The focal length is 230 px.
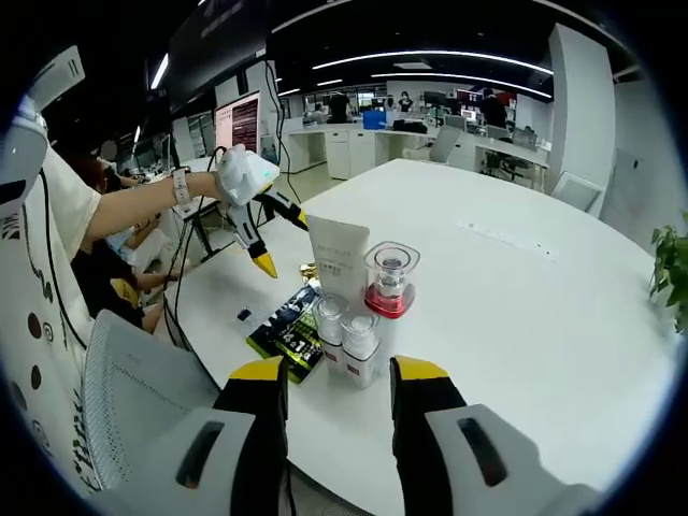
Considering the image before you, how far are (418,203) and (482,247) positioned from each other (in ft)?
0.83

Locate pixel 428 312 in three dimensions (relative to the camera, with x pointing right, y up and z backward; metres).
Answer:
(0.132, -0.082, -0.318)

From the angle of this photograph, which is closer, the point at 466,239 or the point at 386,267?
the point at 386,267

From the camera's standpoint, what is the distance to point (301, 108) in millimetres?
4513

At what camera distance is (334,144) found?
2.73 meters

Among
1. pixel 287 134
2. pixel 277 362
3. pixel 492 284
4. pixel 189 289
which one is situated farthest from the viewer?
pixel 287 134

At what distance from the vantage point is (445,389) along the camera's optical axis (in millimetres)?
73

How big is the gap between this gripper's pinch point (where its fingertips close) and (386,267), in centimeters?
6.5

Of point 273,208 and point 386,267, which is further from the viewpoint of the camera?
point 273,208

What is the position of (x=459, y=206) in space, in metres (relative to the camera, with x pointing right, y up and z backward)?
(0.350, 0.151, -0.593)

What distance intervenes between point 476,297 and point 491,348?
10.2 cm

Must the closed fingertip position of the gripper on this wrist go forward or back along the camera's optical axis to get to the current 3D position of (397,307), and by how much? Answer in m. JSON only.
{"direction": "forward", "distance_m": 0.049}

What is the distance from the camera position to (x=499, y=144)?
1.96m

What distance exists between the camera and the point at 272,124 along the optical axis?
321.5 cm

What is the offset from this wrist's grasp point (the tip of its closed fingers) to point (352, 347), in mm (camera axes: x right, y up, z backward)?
(-2, -23, -59)

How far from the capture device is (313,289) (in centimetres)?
38.1

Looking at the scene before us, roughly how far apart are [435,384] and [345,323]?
11.0 cm

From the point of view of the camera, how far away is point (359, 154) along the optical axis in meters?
2.58

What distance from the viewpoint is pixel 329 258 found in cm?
19.4

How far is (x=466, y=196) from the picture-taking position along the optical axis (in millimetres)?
661

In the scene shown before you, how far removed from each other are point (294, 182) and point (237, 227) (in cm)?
314.3

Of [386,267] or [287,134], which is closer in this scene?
[386,267]

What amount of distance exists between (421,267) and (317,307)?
269mm

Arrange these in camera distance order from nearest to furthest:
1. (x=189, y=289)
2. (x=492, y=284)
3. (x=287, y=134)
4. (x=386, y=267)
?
(x=386, y=267), (x=492, y=284), (x=189, y=289), (x=287, y=134)

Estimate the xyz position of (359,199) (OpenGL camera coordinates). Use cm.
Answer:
(5.7, 17.9, -67.6)

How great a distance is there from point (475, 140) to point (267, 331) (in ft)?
9.11

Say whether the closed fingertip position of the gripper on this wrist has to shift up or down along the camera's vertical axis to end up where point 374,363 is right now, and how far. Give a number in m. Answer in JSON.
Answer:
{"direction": "down", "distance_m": 0.055}
